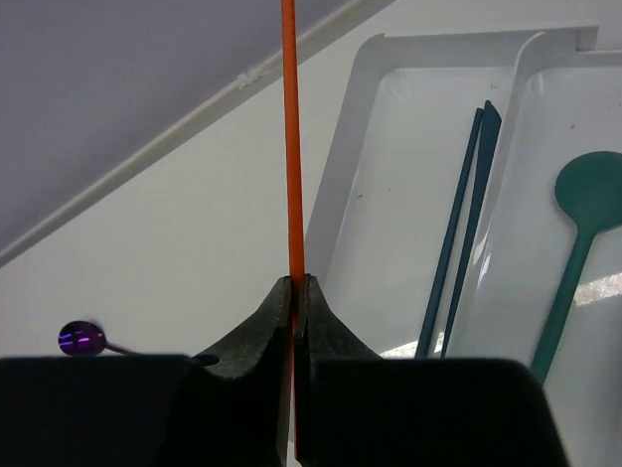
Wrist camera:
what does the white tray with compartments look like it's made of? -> it looks like it's made of smooth white plastic.
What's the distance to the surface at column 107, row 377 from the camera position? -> Maybe 0.033 meters.
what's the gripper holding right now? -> a thin orange stick or handle
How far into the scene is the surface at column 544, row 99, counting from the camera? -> 0.231 meters, roughly.
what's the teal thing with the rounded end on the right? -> it looks like a spoon.
